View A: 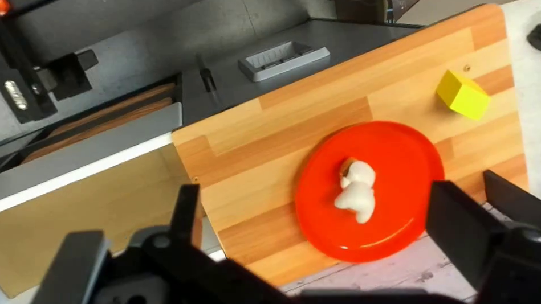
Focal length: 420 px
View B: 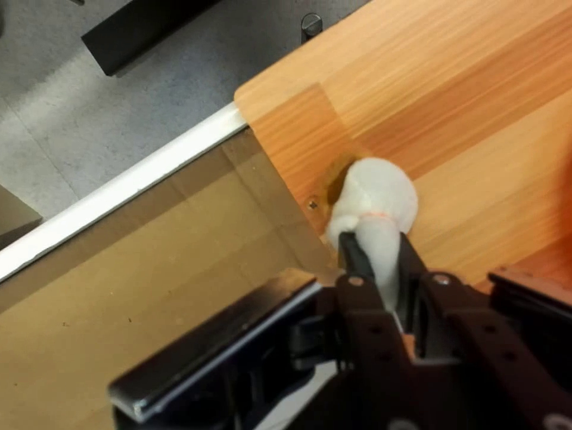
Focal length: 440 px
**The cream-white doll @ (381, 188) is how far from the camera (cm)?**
19.4cm.

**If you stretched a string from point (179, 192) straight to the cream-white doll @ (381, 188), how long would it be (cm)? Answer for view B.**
15.4cm.

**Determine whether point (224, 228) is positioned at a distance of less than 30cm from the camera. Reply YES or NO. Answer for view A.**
NO.

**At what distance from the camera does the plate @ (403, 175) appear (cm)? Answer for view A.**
53.5cm.

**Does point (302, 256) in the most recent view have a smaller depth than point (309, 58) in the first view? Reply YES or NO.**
YES.

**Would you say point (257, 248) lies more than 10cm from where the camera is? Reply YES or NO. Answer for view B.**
YES.

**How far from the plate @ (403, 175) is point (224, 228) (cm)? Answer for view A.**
23.3cm.

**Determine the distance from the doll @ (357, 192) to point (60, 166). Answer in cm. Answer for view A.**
37.4cm.

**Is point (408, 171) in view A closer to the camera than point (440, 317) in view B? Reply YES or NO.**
NO.

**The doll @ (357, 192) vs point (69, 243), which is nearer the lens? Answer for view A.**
Point (69, 243).

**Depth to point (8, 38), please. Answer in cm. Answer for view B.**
82.2cm.

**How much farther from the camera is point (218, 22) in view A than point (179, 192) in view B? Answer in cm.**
73.9cm.

